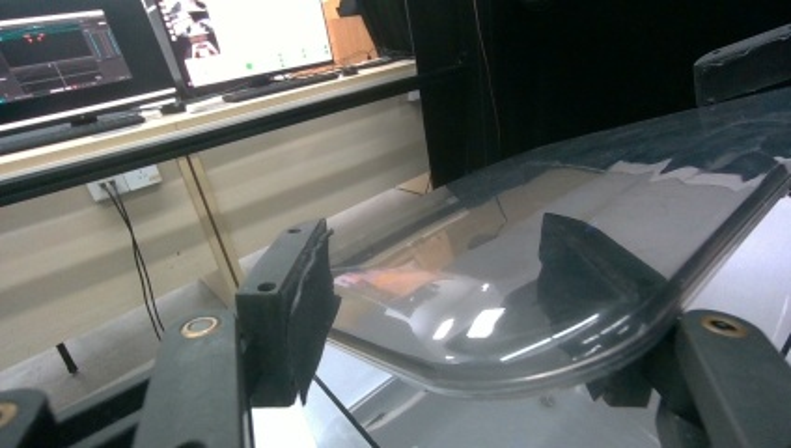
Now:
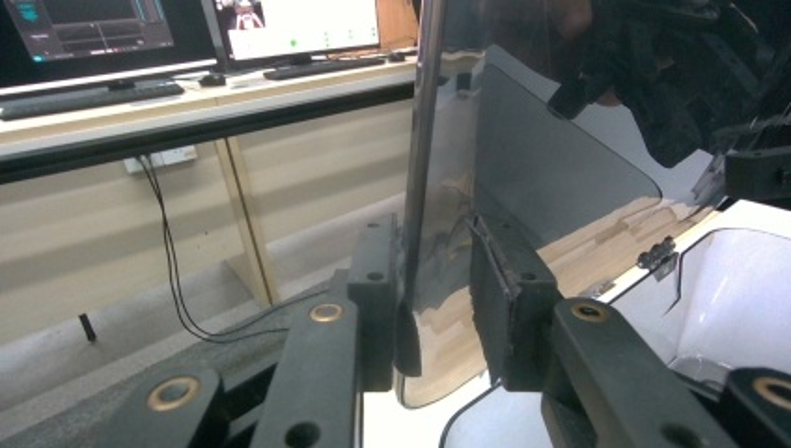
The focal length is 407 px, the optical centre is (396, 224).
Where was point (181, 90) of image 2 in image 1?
[143, 119]
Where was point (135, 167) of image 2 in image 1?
[101, 195]
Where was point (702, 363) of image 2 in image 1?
hidden
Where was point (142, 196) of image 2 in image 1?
[111, 223]
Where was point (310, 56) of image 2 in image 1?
[268, 78]
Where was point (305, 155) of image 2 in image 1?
[268, 171]
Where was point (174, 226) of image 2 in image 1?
[145, 249]
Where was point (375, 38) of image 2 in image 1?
[329, 55]
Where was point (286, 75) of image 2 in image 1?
[244, 97]
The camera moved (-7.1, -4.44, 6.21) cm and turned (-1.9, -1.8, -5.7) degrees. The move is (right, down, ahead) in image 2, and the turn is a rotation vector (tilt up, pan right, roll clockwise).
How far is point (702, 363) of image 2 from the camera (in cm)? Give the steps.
Match in image 1: hidden, so can't triangulate
Estimated depth ≈ 25.8 cm
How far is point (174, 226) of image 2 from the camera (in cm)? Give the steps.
Match in image 1: (145, 249)
Lens distortion: small
Without the rotation = (145, 249) rotated by (1.9, 1.8, 5.7) degrees = (162, 211)
Shift in y = 211 − 226 = -15 px
Pixels from centre = 211 − 224 = -13 px
Depth = (focal length × move down − pixels from centre × move ahead) / shift = (407 × (-4.44) − (-13) × 6.21) / (-15) = (-1807.08 − (-80.73)) / (-15) = -1726.35 / (-15) = 115.1 cm
